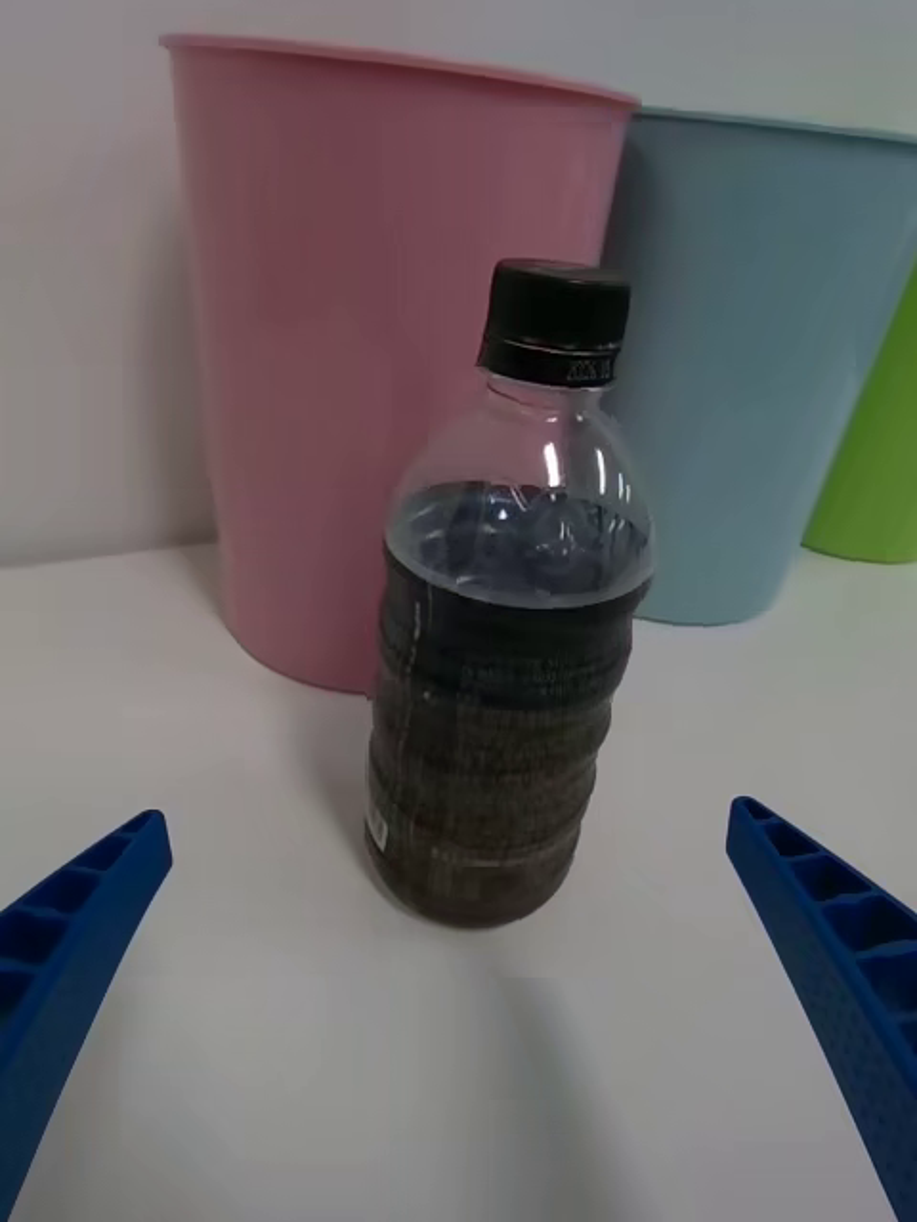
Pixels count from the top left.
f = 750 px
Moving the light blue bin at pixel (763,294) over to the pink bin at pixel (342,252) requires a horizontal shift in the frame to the left.
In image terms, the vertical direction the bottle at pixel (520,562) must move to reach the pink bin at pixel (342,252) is up.
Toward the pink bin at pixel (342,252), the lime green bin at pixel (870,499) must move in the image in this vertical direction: up.
